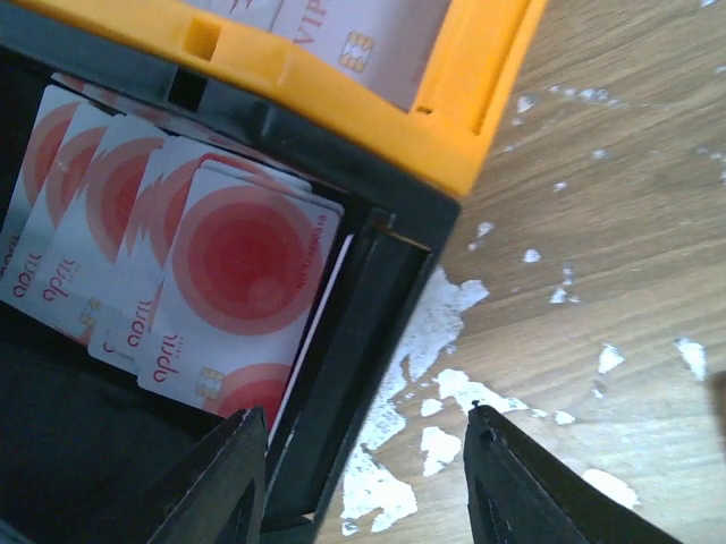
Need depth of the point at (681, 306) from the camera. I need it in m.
0.141 meters.

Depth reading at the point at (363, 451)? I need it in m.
0.165 meters.

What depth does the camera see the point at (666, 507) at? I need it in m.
0.145 meters.

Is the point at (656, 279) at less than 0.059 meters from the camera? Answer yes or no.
No.

